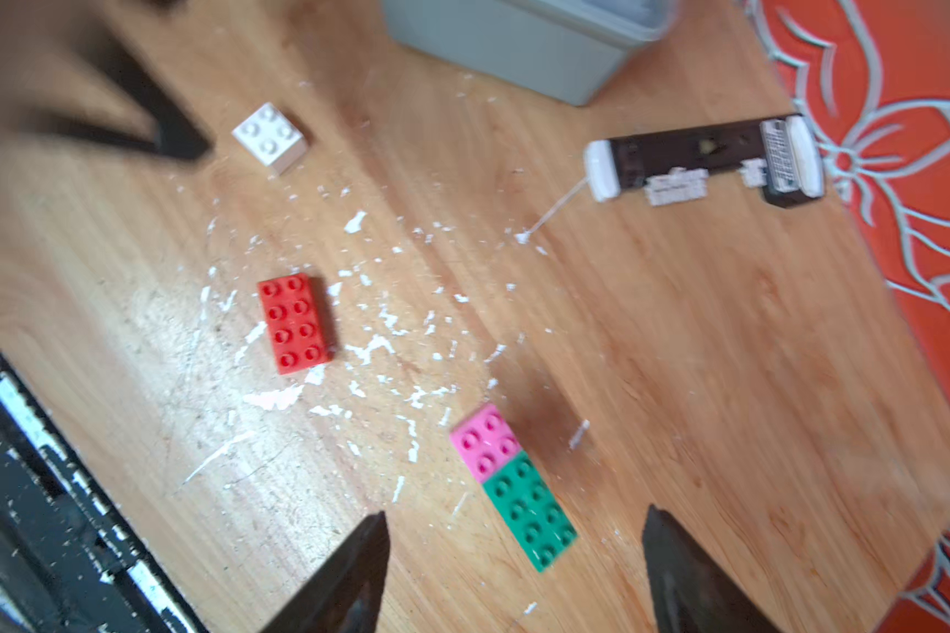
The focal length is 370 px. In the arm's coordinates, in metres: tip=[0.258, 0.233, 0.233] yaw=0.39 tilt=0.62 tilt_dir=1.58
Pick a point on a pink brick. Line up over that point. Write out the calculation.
Pink brick: pixel (482, 438)
Going straight down, the gripper lands at: (465, 439)
Offset right in the picture ≈ 0.010 m
Offset up in the picture ≈ 0.000 m
Picture right, in the arm's axes = (cos(yaw), sin(yaw)) = (cos(0.39), sin(0.39)) = (0.925, 0.380)
Picture up, in the arm's axes = (-sin(yaw), cos(yaw)) = (-0.380, 0.925)
Move = offset right × picture right + offset up × picture up = 0.010 × (0.925, 0.380) + 0.000 × (-0.380, 0.925) = (0.009, 0.004) m
Target = tip + move = (0.258, 0.233) + (0.009, 0.004) = (0.267, 0.237) m
Distance to move = √(0.009² + 0.004²) = 0.010 m
Lined up before moving (within 0.02 m)? 0.010 < 0.02, so yes
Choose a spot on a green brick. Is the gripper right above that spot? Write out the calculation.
Green brick: pixel (545, 533)
Going straight down, the gripper lands at: (465, 439)
Offset right in the picture ≈ 0.049 m
Offset up in the picture ≈ -0.054 m
Picture right, in the arm's axes = (cos(yaw), sin(yaw)) = (cos(0.39), sin(0.39)) = (0.925, 0.380)
Picture up, in the arm's axes = (-sin(yaw), cos(yaw)) = (-0.380, 0.925)
Move = offset right × picture right + offset up × picture up = 0.049 × (0.925, 0.380) + (-0.054) × (-0.380, 0.925) = (0.066, -0.031) m
Target = tip + move = (0.258, 0.233) + (0.066, -0.031) = (0.324, 0.202) m
Distance to move = √(0.066² + (-0.031)²) = 0.073 m
Lined up (within 0.02 m)? 0.073 ≥ 0.02, so no
